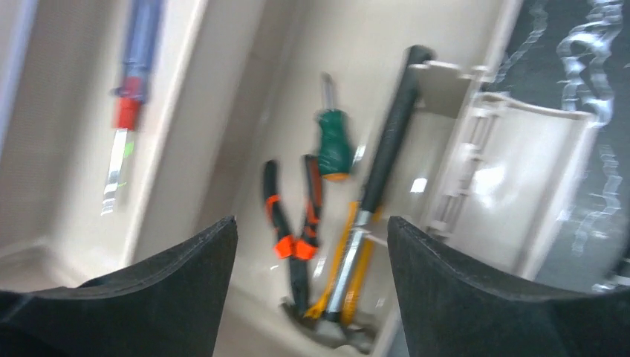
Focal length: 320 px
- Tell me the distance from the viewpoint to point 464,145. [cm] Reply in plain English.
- Roughly 16.3 cm.
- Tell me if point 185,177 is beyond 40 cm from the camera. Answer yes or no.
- no
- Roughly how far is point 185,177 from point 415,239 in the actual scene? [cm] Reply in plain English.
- That's roughly 13.9 cm.
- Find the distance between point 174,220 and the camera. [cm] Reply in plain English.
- The depth is 19.5 cm.
